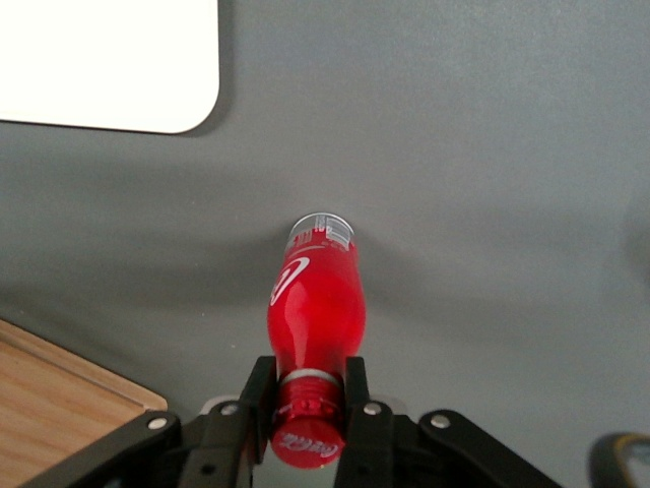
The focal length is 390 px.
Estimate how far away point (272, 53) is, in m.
0.252
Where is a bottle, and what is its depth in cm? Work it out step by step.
Location: (317, 305)
Endpoints: (270, 340), (361, 340)
Size in the image = 361 - 270 = 91 px
Real size: about 4.1 cm
Depth = focal length * real size / size in the image = 390 * 4.1 / 91 = 17.6 cm
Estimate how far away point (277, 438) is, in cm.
12.9
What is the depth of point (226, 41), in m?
0.249
